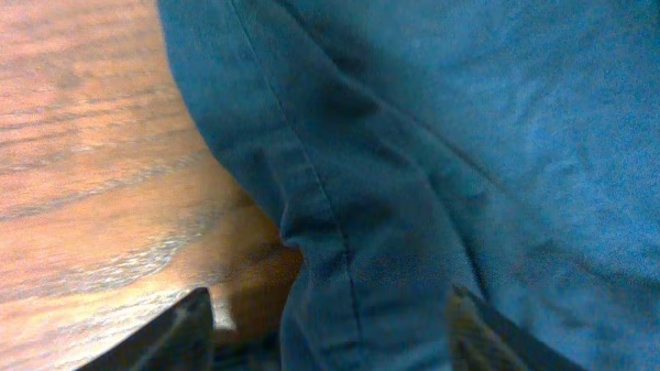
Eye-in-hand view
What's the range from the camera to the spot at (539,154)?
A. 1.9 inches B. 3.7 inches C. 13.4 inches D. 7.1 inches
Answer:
D
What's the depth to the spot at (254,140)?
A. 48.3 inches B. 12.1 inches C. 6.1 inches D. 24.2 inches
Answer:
C
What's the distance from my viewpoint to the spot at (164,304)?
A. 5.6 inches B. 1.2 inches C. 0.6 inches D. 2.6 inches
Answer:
A
